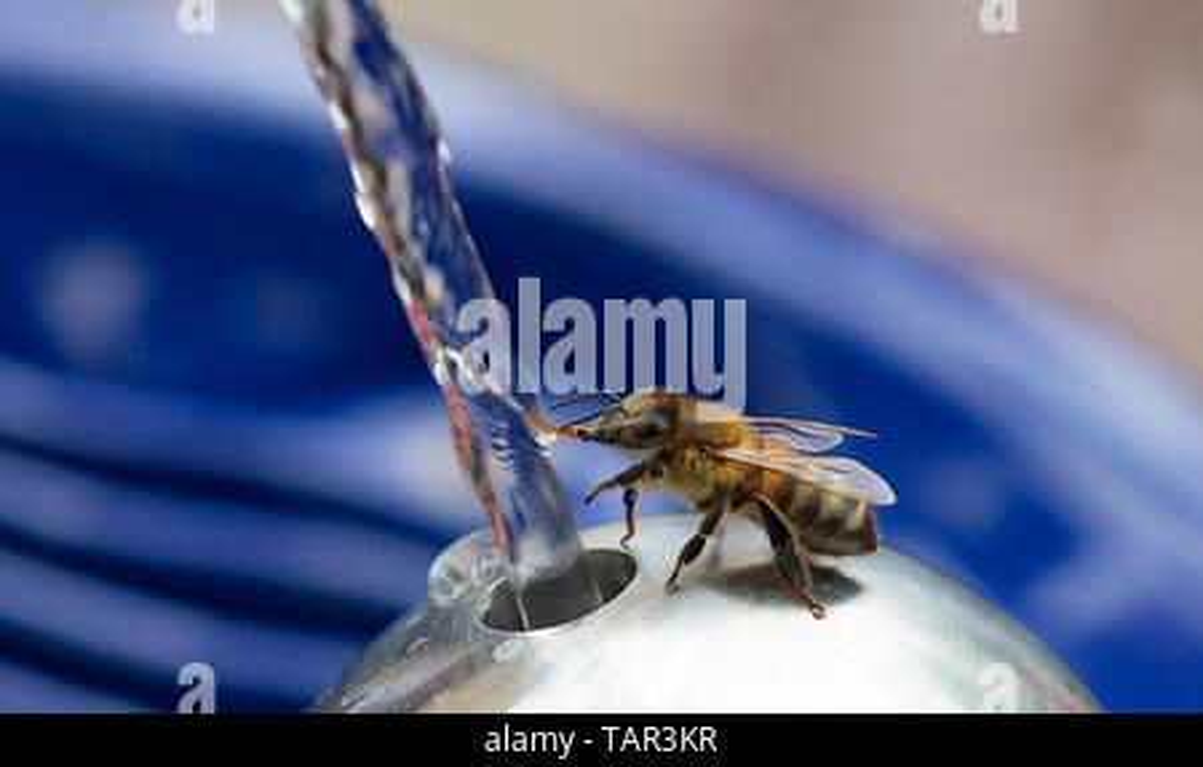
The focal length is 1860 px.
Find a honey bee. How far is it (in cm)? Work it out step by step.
Location: (739, 477)
Endpoints: (536, 415), (878, 533)
Apparent size = √((878 − 536)² + (533 − 415)²) = 362 px
Real size ≈ 1.4 cm
Distance = focal length × real size ÷ apparent size = 1860 × 1.4 ÷ 362 = 7.2 cm
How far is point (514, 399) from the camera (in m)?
0.068
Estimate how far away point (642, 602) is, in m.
0.067
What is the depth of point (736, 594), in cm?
6.8
